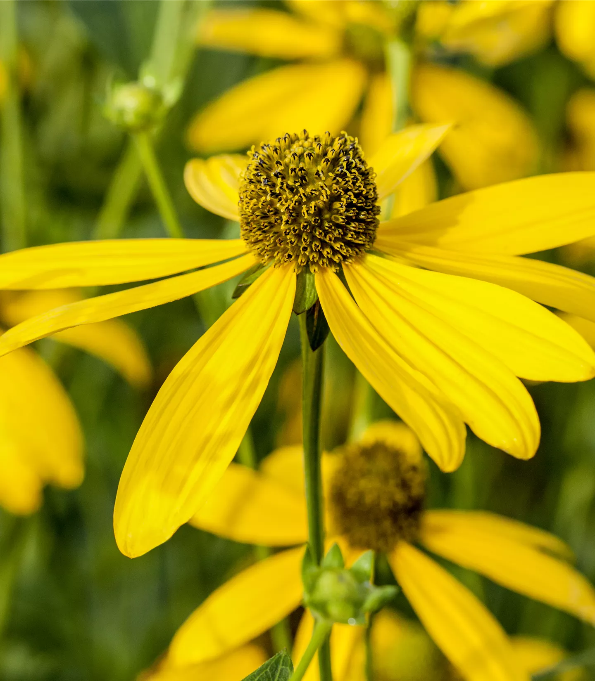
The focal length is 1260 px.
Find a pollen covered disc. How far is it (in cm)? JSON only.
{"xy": [309, 201], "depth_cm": 18.2}
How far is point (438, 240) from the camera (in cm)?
18.0
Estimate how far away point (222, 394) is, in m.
0.152
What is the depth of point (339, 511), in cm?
21.5
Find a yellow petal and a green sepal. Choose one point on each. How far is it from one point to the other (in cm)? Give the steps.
Yellow petal: at (202, 414), depth ≈ 15.0 cm
Green sepal: at (316, 326), depth ≈ 15.8 cm
Difference in the image plane ≈ 1.7 cm
Depth difference = 15.8 − 15.0 = 0.8 cm
Total distance = √(difference in the image plane² + depth difference²) = √(1.7² + 0.8²) = 1.9 cm
